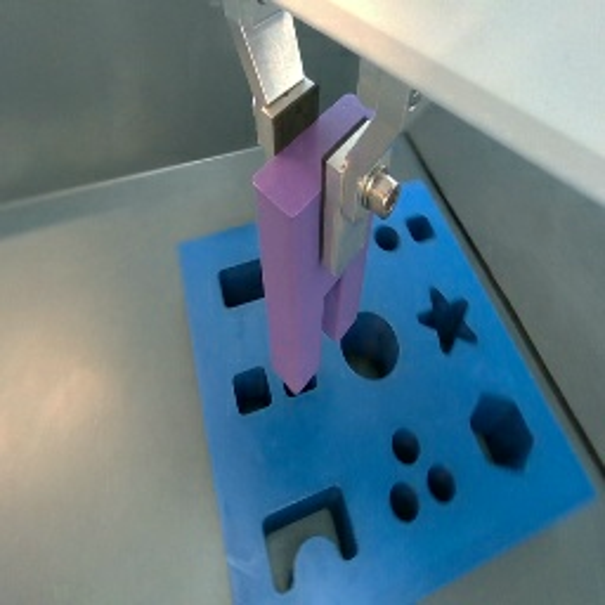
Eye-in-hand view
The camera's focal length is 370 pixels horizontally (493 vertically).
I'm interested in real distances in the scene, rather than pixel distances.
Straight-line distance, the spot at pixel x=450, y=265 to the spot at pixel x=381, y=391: 11.2 cm.
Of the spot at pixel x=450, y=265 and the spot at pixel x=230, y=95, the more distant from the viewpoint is the spot at pixel x=230, y=95.
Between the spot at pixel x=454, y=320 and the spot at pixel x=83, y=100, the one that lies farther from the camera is the spot at pixel x=83, y=100.
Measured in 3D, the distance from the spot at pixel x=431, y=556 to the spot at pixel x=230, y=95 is 36.5 cm.
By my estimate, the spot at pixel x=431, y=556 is 21.3 cm from the camera.
